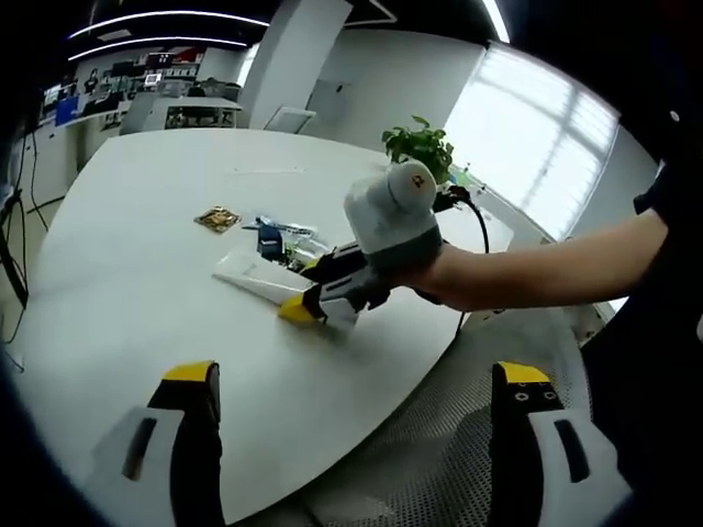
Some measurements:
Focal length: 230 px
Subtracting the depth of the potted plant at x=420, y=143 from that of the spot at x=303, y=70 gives 119.3 centimeters.
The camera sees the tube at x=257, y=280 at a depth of 26.8 centimeters.
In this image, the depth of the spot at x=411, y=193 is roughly 14.9 centimeters.
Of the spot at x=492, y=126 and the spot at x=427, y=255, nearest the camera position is the spot at x=427, y=255.
